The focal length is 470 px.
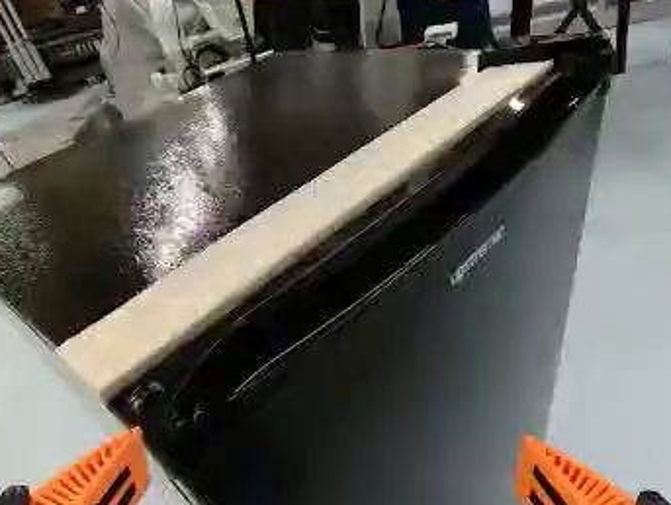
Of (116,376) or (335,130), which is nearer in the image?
(116,376)

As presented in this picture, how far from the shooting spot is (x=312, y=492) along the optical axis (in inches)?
10.24

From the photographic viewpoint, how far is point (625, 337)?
119.1cm

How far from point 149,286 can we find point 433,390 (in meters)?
0.21

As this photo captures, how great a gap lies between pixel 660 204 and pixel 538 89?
160.0cm

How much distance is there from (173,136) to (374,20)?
148.9 cm

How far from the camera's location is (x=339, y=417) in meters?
0.26

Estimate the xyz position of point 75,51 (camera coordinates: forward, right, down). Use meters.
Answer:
(5.521, -2.811, -2.116)

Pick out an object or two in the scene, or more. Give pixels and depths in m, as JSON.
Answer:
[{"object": "fridge", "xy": [378, 441], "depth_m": 0.303}]

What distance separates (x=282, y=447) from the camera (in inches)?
9.05

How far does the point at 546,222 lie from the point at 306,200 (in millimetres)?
236

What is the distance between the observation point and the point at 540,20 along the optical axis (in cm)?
341.0

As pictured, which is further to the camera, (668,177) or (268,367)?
(668,177)

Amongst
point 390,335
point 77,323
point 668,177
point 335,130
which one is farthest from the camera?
point 668,177

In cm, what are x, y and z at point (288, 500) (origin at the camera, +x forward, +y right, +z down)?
(24.6, -2.7, 14.0)

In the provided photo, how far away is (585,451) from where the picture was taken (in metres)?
0.94

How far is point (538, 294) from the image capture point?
0.46 meters

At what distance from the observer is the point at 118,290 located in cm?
25.1
